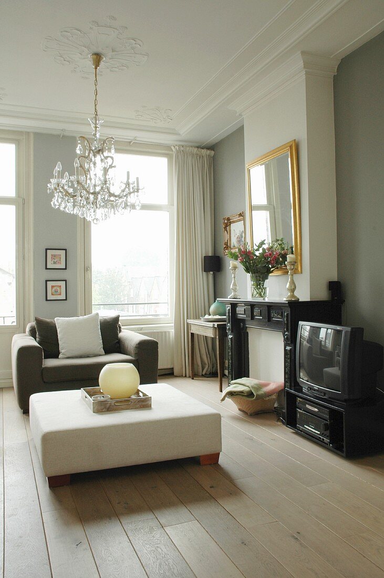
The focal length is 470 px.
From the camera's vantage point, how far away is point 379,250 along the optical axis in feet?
11.3

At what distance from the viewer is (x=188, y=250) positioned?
5.99 m

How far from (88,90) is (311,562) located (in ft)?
13.9

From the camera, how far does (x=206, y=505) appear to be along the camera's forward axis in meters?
2.35

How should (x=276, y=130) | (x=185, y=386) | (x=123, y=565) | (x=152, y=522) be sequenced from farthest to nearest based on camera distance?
(x=185, y=386)
(x=276, y=130)
(x=152, y=522)
(x=123, y=565)

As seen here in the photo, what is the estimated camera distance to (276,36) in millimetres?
3543

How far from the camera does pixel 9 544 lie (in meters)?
2.02

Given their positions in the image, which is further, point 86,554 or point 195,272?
point 195,272

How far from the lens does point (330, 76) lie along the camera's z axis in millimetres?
3900

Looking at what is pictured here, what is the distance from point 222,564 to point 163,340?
4.22 meters

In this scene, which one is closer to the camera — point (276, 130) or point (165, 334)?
point (276, 130)

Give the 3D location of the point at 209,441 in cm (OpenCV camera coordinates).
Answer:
(11, 92, 287)

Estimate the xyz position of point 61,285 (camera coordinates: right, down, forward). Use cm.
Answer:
(-151, -5, 552)

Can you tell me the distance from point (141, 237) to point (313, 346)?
3.29 meters

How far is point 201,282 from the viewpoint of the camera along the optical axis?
606 centimetres

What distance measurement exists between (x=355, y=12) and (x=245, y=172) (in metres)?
1.94

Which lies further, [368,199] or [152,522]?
[368,199]

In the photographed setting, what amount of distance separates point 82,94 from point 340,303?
3.12 meters

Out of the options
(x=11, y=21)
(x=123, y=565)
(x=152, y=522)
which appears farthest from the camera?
(x=11, y=21)

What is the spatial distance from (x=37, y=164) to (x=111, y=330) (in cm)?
212

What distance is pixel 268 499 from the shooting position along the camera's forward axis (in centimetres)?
240

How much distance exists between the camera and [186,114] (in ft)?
16.9

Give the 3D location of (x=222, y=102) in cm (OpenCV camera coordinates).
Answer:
(31, -185, 471)
